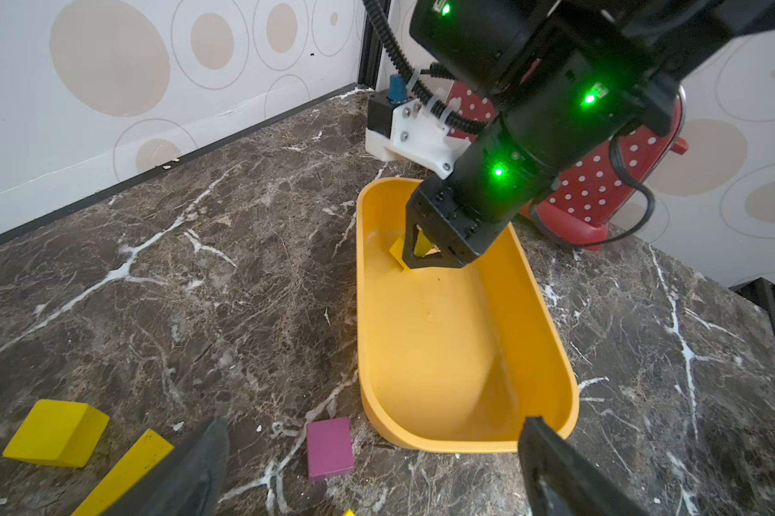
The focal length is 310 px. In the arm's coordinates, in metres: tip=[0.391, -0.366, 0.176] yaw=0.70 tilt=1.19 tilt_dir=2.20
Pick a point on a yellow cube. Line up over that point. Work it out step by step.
Yellow cube: pixel (55, 438)
Going straight down, the gripper lands at: (334, 496)
Error right in the picture ≈ -0.171 m
Error up in the picture ≈ 0.021 m
Picture right, in the arm's axes = (cos(yaw), sin(yaw)) = (cos(0.70), sin(0.70)) = (0.765, 0.644)
Picture up, in the arm's axes = (-sin(yaw), cos(yaw)) = (-0.644, 0.765)
Move = error right × picture right + error up × picture up = -0.171 × (0.765, 0.644) + 0.021 × (-0.644, 0.765) = (-0.144, -0.094) m
Target = tip + move = (0.391, -0.366) + (-0.144, -0.094) = (0.247, -0.460) m
Length of the move = √((-0.144)² + (-0.094)²) = 0.172 m
Lined up already (within 0.02 m)? 0.172 ≥ 0.02, so no
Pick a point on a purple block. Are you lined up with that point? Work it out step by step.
Purple block: pixel (329, 440)
Going straight down, the gripper lands at: (334, 496)
Error right in the picture ≈ -0.008 m
Error up in the picture ≈ 0.026 m
Picture right, in the arm's axes = (cos(yaw), sin(yaw)) = (cos(0.70), sin(0.70)) = (0.765, 0.644)
Picture up, in the arm's axes = (-sin(yaw), cos(yaw)) = (-0.644, 0.765)
Move = error right × picture right + error up × picture up = -0.008 × (0.765, 0.644) + 0.026 × (-0.644, 0.765) = (-0.023, 0.015) m
Target = tip + move = (0.391, -0.366) + (-0.023, 0.015) = (0.368, -0.351) m
Length of the move = √((-0.023)² + 0.015²) = 0.027 m
Lined up (within 0.02 m)? 0.027 ≥ 0.02, so no
